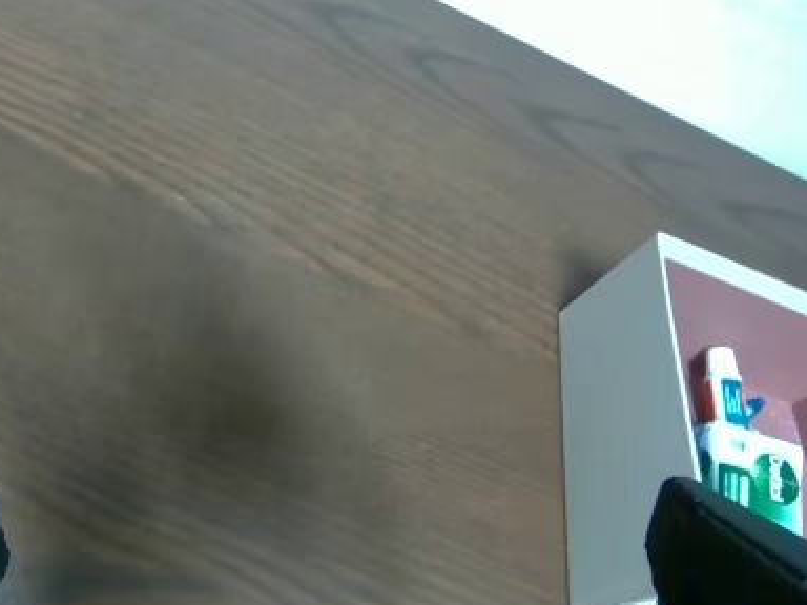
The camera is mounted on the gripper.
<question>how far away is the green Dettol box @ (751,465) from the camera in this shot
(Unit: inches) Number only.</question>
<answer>14.6</answer>
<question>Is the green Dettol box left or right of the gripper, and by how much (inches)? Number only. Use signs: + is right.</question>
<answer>9.5</answer>
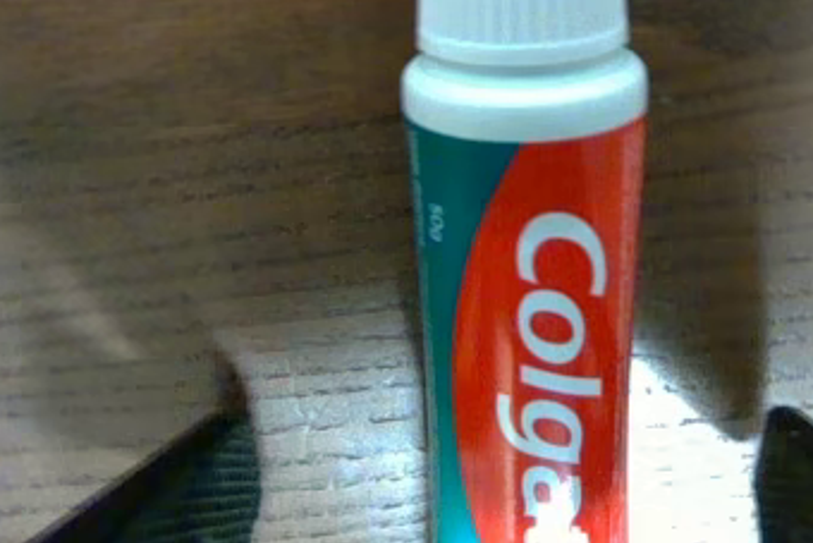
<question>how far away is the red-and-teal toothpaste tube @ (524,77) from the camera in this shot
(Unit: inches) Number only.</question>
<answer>2.5</answer>
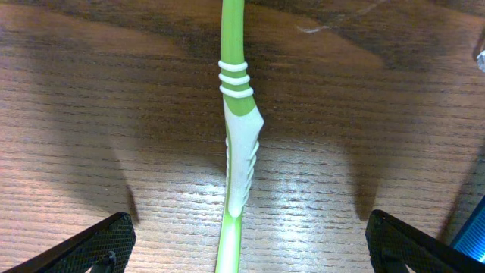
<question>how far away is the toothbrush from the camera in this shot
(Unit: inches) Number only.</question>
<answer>2.8</answer>
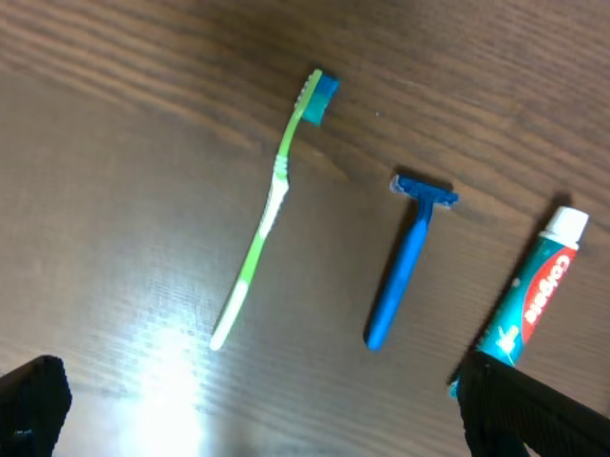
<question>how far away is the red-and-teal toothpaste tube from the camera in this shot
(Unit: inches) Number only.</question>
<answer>10.3</answer>
